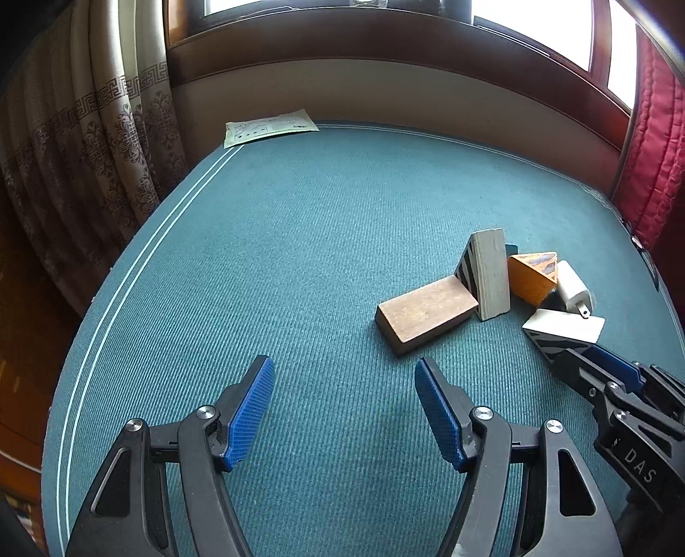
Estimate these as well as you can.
point (406, 300) camera depth - 5.9 inches.
point (406, 300) distance from point (428, 197) - 5.6 inches.
more remote of point (292, 86) and point (317, 280) - Point (292, 86).
point (296, 321) distance to camera - 6.1 inches.
